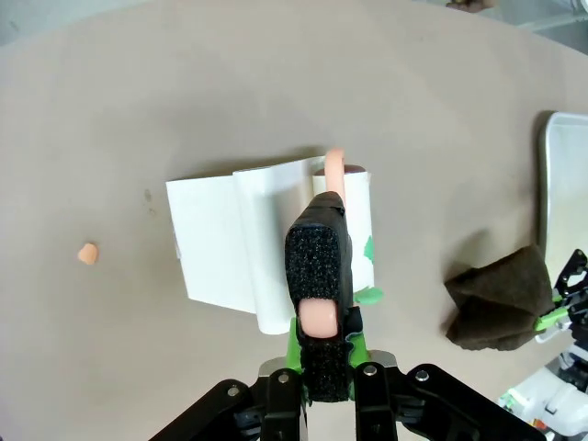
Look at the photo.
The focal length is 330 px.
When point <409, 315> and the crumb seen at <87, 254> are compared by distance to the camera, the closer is the crumb seen at <87, 254>.
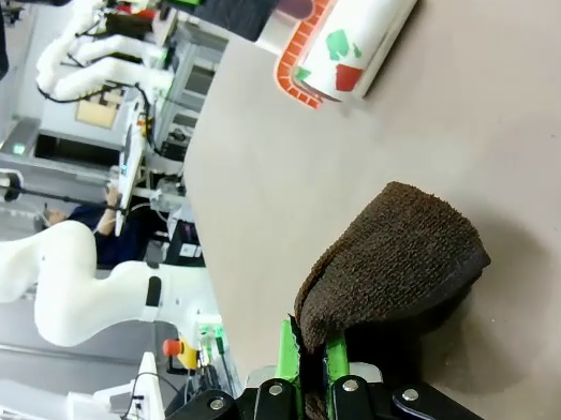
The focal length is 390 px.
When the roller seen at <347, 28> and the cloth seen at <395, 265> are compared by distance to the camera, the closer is the cloth.
